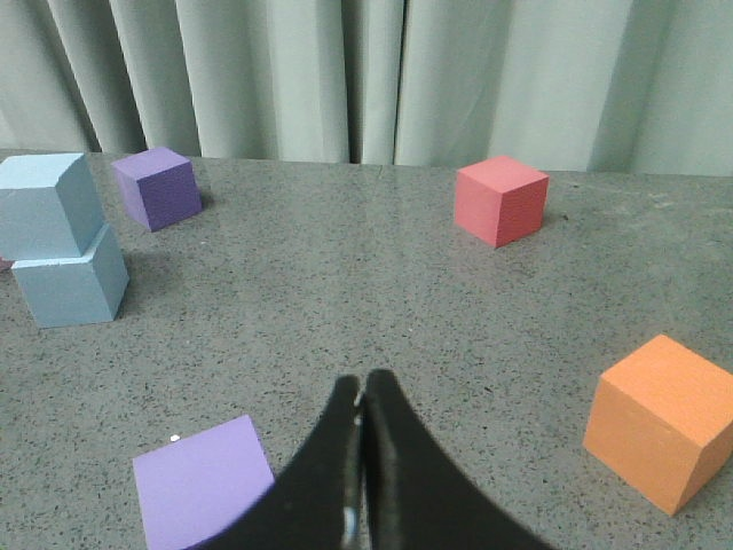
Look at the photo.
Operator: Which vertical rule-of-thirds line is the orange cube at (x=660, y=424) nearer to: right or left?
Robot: Right.
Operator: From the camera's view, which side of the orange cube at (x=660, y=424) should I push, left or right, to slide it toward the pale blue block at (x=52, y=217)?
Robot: Right.
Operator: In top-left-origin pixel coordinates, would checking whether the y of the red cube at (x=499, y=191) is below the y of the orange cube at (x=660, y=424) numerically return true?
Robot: Yes.
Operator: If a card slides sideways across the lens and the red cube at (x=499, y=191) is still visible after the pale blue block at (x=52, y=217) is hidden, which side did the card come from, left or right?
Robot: Left.
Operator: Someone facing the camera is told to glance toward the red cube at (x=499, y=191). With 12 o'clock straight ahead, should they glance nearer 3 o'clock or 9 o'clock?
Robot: 9 o'clock.
